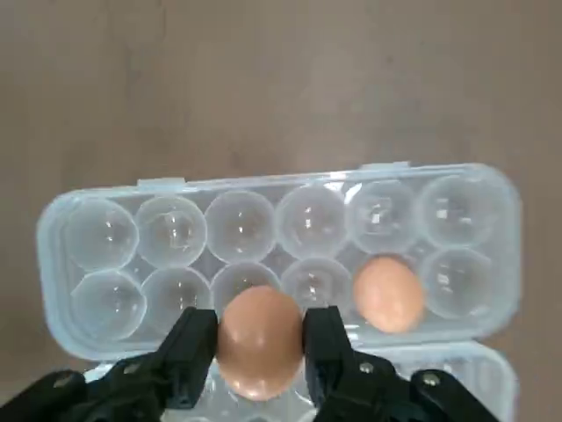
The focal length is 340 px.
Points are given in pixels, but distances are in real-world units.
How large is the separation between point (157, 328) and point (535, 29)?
34.4cm

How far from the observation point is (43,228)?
213mm

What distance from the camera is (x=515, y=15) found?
243 mm

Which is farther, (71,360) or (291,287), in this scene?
(71,360)

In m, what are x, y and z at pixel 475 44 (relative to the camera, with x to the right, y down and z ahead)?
(0.139, -0.124, 0.244)

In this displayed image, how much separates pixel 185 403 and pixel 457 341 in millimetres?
192

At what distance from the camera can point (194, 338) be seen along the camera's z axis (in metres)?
0.115

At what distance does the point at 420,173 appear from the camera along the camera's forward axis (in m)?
0.218

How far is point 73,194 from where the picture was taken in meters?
0.216

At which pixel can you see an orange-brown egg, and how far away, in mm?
(259, 342), 124 mm

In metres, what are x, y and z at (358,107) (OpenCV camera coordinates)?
(0.055, -0.078, 0.248)

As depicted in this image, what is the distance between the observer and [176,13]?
0.806ft

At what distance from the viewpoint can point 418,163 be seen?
249mm

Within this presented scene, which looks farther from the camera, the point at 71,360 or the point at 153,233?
the point at 71,360

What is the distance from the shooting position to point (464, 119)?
0.811 ft

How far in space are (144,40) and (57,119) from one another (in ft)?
0.287

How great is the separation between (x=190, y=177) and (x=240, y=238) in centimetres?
6.0
